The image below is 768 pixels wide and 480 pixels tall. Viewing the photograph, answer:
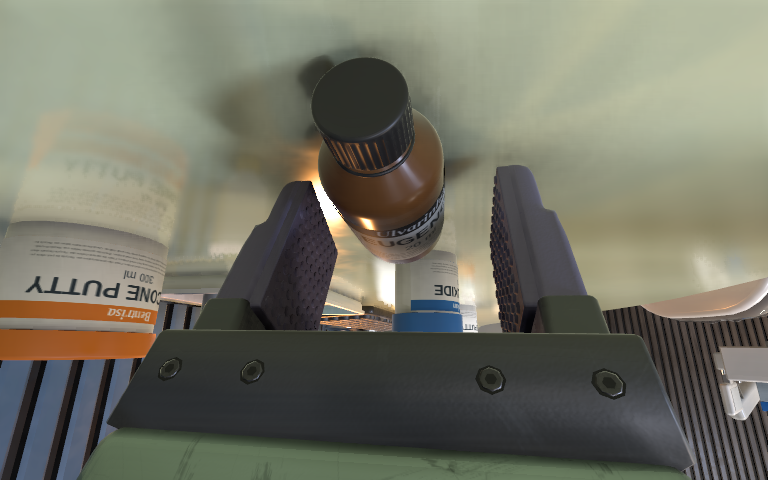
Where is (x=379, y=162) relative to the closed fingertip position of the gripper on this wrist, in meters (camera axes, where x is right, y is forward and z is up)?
(-0.009, -0.057, 0.007)

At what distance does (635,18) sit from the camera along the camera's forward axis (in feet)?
0.224

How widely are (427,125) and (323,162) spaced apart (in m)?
0.026

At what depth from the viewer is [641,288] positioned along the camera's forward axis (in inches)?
14.93

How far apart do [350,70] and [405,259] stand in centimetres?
7.0

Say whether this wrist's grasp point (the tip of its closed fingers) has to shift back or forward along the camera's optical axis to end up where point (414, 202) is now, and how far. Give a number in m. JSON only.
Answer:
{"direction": "back", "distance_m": 0.047}

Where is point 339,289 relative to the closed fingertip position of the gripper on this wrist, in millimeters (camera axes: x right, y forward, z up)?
(-60, 284, -66)

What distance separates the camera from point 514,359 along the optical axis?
0.200ft

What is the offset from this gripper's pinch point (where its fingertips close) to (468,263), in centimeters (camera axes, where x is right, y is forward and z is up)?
(5.7, 14.4, -2.7)

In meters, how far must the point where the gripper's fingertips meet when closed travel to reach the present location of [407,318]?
0.113

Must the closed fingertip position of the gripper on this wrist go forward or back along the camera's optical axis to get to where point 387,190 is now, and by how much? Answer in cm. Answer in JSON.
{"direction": "back", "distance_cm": 5.1}

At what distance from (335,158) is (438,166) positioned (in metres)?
0.024

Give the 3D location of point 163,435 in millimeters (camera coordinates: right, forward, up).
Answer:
(-38, 62, -34)

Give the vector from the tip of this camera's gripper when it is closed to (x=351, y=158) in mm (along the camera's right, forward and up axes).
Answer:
(-15, -60, 7)

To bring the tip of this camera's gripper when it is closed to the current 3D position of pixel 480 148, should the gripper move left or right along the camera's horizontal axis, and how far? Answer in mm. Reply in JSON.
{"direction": "right", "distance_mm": 23}

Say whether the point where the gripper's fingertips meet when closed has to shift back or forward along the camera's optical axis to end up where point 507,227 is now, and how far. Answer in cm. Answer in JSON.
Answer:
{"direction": "back", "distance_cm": 3.7}

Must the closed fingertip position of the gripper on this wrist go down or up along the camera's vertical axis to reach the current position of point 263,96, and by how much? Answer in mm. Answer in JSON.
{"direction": "up", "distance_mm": 28}

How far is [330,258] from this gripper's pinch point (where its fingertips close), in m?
0.034

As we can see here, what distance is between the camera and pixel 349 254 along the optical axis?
0.252m

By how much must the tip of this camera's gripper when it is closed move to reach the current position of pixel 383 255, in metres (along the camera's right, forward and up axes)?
(-0.008, -0.010, -0.014)
